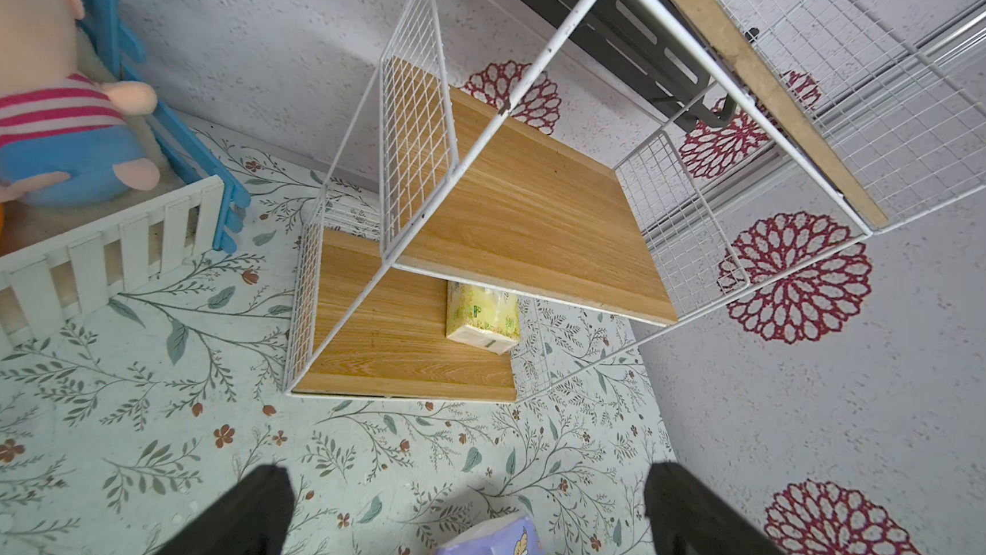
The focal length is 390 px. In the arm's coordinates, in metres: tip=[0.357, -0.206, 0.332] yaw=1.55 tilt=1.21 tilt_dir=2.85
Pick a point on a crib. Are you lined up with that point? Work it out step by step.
Crib: pixel (23, 280)
Going straight down, the gripper lands at: (242, 549)
Gap right in the image: about -0.185 m
Gap up in the image: about 0.126 m
Image right, in the arm's axes = (cos(yaw), sin(yaw)) = (cos(1.55), sin(1.55)) = (0.021, 1.000)
Image up, in the arm's axes = (-sin(yaw), cos(yaw)) = (-1.000, 0.021)
Move = gap right * image right + gap up * image up = -0.185 * (0.021, 1.000) + 0.126 * (-1.000, 0.021) = (-0.130, -0.182) m
Goal = tip + move = (0.357, -0.206) + (-0.130, -0.182) = (0.227, -0.388) m
Length of the move = sqrt((-0.130)^2 + (-0.182)^2) = 0.224 m
Lined up (within 0.02 m)? 0.224 >= 0.02, so no
